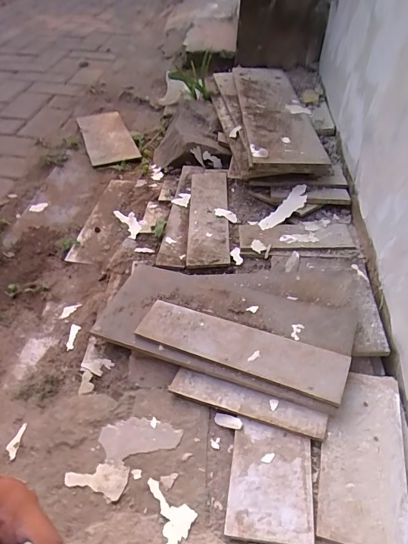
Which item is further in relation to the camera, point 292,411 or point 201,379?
point 201,379

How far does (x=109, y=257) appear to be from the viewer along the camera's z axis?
746 mm

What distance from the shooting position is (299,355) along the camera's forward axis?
1.642 feet

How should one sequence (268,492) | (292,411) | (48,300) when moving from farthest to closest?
(48,300) → (292,411) → (268,492)

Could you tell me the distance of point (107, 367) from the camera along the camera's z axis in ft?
1.86

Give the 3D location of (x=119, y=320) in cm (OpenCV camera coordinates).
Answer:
(-12.5, 7.1, 58.5)

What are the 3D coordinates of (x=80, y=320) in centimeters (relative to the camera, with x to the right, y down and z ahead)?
(-20.1, 7.8, 64.2)

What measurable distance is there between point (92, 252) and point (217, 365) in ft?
1.25

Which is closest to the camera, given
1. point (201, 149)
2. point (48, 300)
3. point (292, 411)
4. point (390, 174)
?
point (292, 411)

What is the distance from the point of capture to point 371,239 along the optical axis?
62.9 cm

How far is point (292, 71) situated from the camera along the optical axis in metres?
1.32

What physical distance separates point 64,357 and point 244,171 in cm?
51.3

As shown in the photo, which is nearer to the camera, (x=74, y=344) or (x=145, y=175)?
(x=74, y=344)

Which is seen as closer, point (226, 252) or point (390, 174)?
point (390, 174)

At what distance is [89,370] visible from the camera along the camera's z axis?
0.56m

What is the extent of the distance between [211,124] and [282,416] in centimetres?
81.9

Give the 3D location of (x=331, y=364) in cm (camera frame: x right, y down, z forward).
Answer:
(15.6, 11.3, 48.5)

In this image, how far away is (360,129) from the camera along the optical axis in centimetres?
76.8

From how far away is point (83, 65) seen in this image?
1.78m

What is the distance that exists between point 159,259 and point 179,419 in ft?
0.96

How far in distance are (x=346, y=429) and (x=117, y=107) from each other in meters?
1.28

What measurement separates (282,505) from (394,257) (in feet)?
1.15

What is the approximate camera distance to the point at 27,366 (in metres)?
0.59
